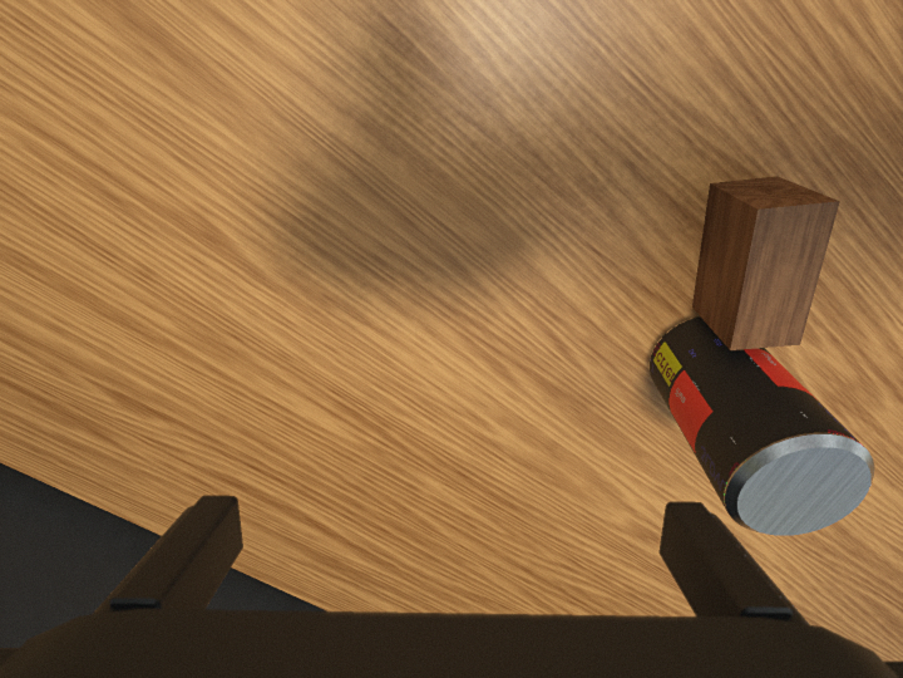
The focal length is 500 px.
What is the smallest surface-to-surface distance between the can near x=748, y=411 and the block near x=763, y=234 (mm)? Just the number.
4
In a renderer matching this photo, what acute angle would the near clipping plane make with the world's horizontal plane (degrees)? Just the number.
30
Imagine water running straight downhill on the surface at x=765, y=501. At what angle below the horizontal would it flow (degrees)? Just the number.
0
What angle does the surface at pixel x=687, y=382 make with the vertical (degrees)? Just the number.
0
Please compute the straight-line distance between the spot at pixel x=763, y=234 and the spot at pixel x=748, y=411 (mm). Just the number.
86
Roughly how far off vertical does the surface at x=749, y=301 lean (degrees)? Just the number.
90
